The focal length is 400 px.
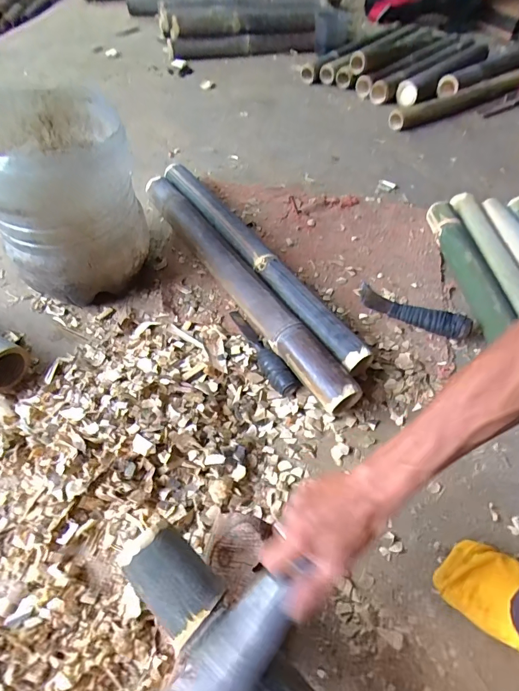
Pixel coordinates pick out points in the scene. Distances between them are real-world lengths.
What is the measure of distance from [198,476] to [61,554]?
0.594 ft

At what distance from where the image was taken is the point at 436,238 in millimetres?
816

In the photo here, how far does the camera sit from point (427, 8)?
1.37 meters

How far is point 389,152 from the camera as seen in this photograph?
1.07 meters

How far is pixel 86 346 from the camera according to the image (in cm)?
67.1

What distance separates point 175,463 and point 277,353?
0.735 ft

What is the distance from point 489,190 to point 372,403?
28.52 inches

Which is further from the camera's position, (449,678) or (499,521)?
(499,521)

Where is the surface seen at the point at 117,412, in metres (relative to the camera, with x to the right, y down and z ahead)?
(-0.199, 0.094, 0.561)

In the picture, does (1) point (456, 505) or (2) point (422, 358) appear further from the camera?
(2) point (422, 358)

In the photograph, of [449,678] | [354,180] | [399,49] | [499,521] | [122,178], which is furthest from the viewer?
[399,49]

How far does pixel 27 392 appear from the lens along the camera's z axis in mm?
609

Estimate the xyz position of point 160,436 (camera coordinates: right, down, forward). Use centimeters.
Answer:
(-13.4, 12.3, 54.1)

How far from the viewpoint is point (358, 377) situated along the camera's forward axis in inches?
25.34

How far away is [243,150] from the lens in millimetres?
1150

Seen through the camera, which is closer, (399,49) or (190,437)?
(190,437)

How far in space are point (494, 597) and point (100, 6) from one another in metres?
2.61

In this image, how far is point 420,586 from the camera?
0.48m

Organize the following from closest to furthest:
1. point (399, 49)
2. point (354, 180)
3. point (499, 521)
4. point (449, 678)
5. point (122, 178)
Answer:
1. point (449, 678)
2. point (499, 521)
3. point (122, 178)
4. point (354, 180)
5. point (399, 49)

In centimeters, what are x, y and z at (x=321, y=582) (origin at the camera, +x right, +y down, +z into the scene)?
(5.4, 20.7, 34.9)

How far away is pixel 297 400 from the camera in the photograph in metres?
0.61

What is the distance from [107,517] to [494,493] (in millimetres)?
514

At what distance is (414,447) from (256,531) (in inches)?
8.22
